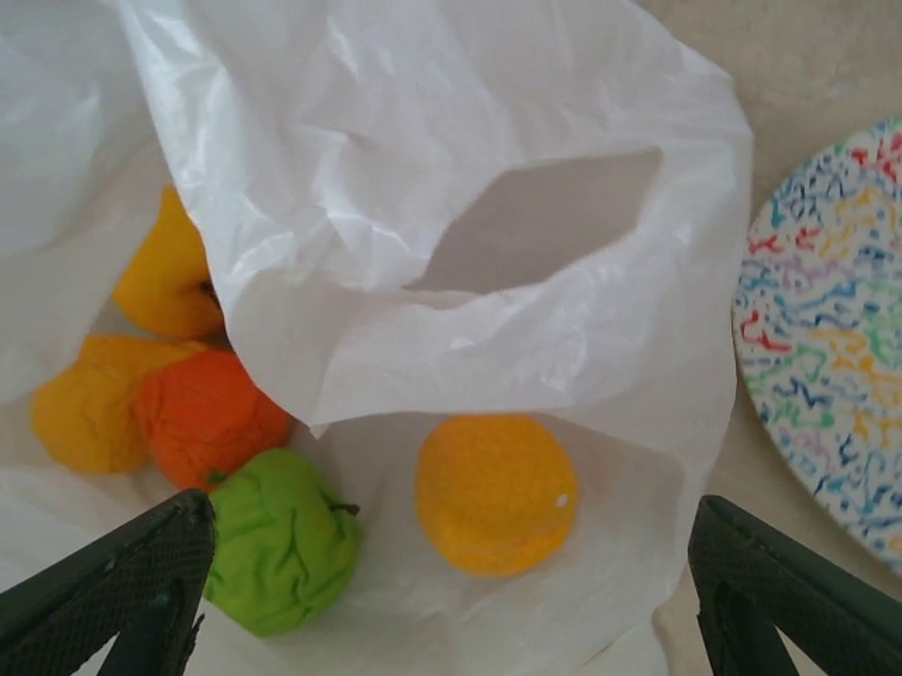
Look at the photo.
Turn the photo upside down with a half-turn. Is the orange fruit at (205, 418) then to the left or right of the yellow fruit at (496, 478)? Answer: right
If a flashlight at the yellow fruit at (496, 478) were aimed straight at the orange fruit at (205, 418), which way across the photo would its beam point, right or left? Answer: left
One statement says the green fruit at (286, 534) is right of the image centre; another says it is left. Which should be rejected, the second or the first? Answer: the first
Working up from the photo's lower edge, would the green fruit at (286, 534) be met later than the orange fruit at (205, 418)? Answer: no
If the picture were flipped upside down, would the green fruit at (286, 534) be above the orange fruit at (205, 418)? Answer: yes
